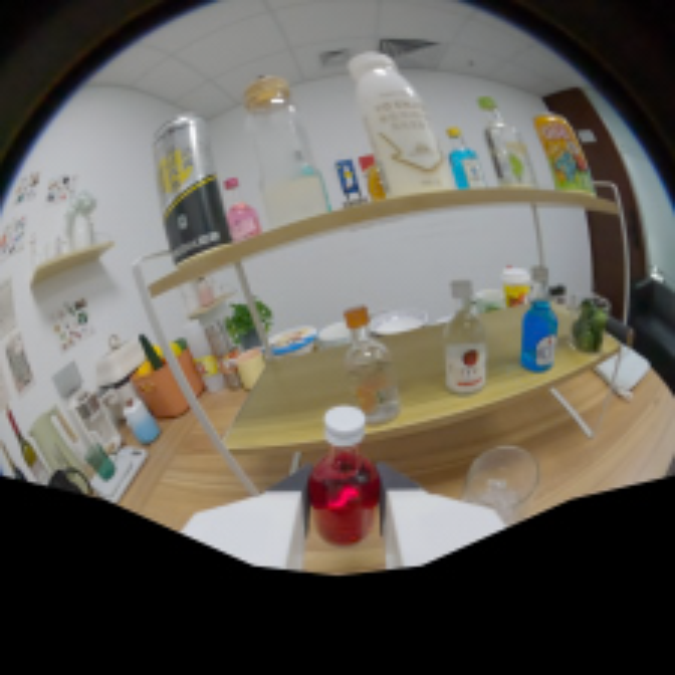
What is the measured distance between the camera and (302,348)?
1.964ft

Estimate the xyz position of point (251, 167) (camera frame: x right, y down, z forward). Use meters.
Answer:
(-0.669, -1.342, 1.645)

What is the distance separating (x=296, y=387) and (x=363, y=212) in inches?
8.82

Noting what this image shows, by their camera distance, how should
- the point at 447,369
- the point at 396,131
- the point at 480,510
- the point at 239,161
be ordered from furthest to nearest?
1. the point at 239,161
2. the point at 447,369
3. the point at 396,131
4. the point at 480,510

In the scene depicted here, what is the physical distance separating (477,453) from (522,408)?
0.419 ft

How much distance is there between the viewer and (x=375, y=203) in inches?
5.52

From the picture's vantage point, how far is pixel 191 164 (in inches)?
5.75

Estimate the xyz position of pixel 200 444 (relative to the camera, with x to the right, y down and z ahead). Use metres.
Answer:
(-0.303, 0.232, 0.492)

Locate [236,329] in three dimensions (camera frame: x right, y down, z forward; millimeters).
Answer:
(-540, -50, 1336)

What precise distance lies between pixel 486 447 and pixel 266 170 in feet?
1.370

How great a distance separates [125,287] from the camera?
0.833m

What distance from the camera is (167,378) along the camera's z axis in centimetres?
58.1

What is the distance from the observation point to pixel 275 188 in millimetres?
158

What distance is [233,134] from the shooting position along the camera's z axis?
151.7 centimetres

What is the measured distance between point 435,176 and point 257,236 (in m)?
0.125

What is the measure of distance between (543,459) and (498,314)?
0.753 feet

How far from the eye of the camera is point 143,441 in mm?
510

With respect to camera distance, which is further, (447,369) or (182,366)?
(182,366)

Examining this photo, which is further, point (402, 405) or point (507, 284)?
point (507, 284)

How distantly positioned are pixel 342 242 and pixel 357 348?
1.808 m

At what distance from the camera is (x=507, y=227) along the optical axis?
1.706 metres

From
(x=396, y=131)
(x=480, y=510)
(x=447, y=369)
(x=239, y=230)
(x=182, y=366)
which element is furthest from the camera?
(x=182, y=366)

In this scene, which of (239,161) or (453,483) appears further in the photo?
(239,161)
